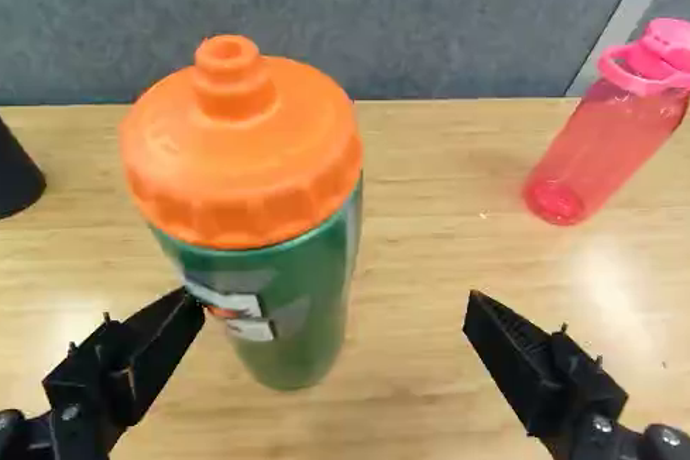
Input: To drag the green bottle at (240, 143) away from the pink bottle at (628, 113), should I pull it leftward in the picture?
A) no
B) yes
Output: B) yes
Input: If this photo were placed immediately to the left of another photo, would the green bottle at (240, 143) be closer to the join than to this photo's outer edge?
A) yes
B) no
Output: B) no
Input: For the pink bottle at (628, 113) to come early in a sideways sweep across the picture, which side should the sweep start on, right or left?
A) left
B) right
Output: B) right
